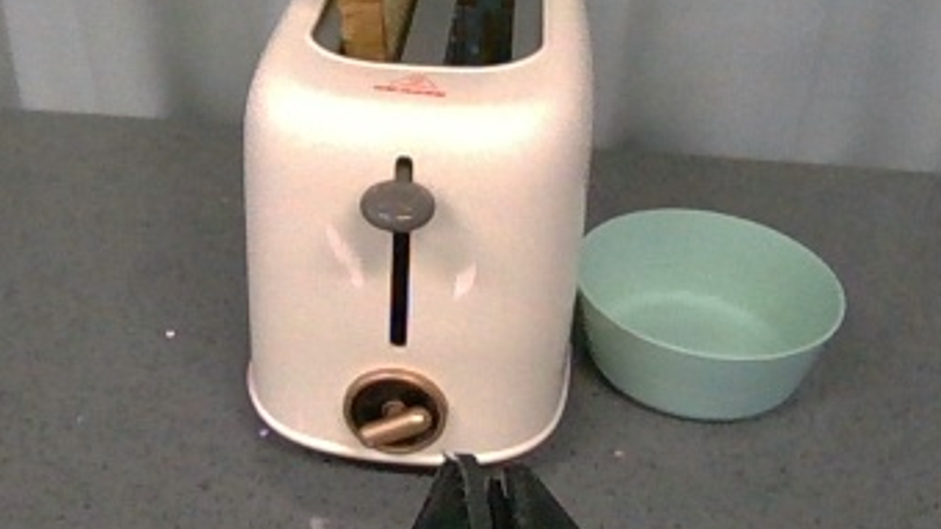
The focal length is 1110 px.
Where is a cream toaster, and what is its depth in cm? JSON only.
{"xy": [413, 184], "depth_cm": 35.2}
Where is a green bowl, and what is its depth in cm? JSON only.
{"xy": [715, 308], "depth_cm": 55.3}
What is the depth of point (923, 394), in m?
0.505
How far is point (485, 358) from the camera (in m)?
0.405
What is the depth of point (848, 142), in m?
0.709
